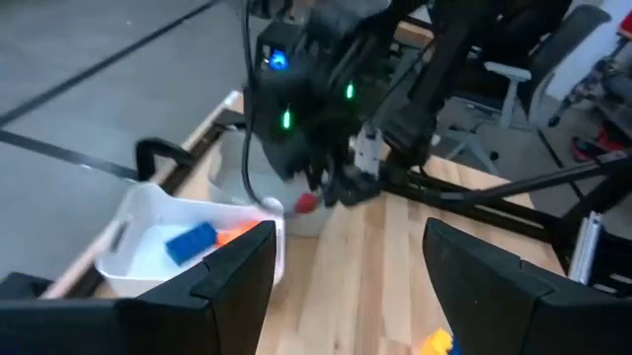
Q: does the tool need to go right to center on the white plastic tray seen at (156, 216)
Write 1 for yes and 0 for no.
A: 0
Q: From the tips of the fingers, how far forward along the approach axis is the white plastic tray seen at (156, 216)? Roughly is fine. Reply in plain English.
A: Looking down the gripper's axis, the fingertips are behind the white plastic tray seen at (156, 216) by 0.30 m.
